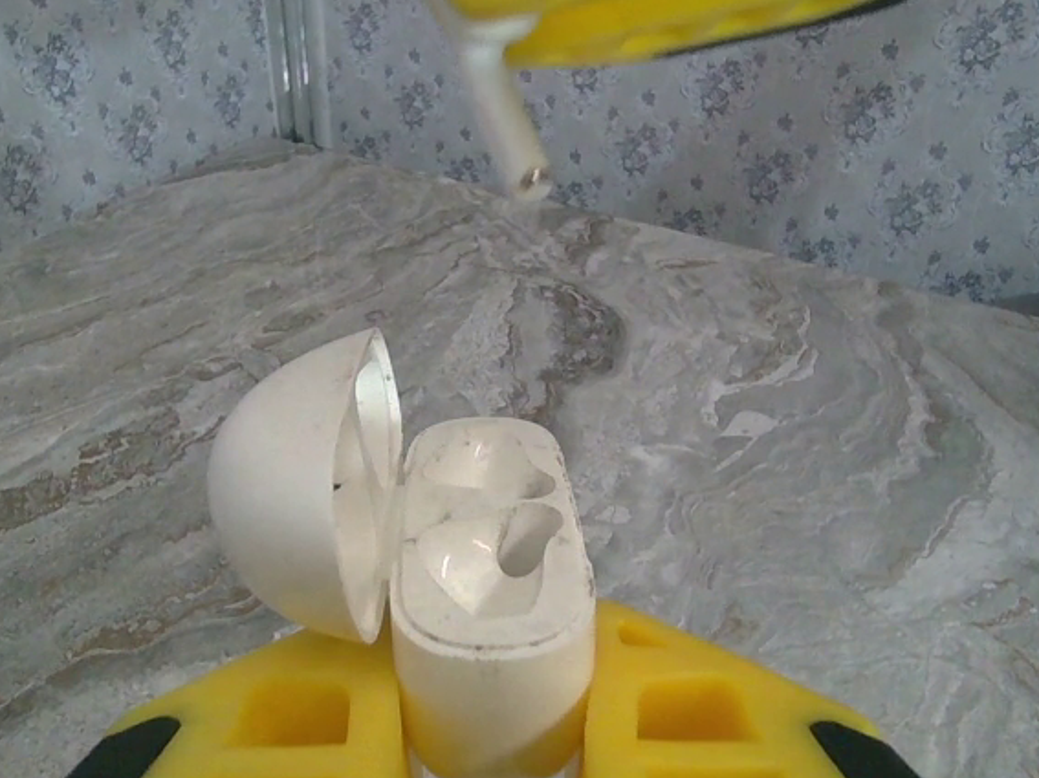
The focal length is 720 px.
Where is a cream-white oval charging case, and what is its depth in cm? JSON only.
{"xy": [470, 531], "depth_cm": 7.8}
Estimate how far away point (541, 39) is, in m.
0.09
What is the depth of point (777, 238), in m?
0.64
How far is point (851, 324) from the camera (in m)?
0.49
